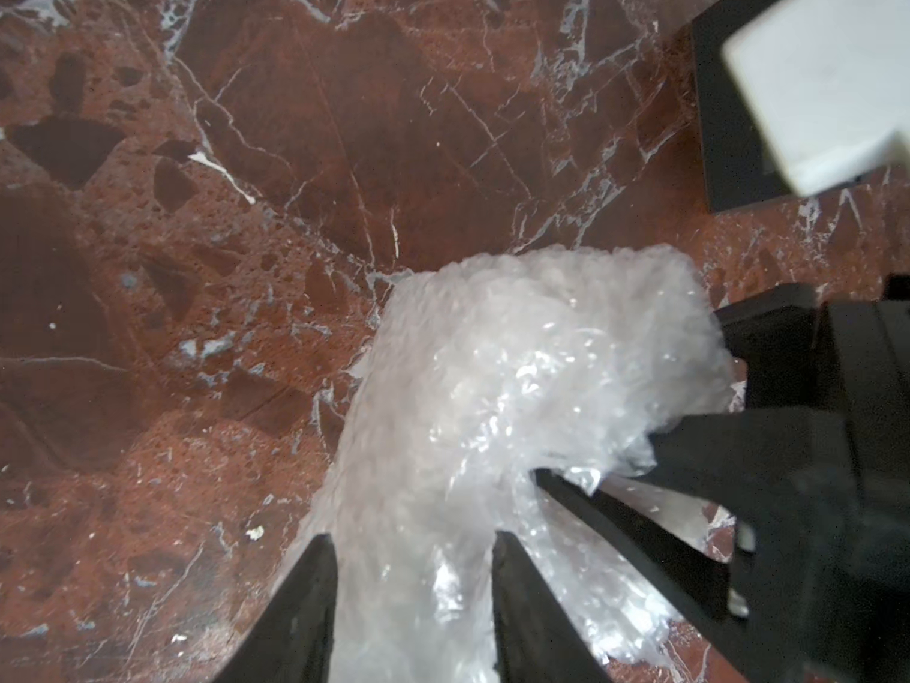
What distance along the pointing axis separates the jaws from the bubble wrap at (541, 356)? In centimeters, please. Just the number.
3.5
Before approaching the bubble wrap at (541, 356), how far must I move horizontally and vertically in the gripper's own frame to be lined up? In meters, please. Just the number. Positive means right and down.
(0.036, -0.030)
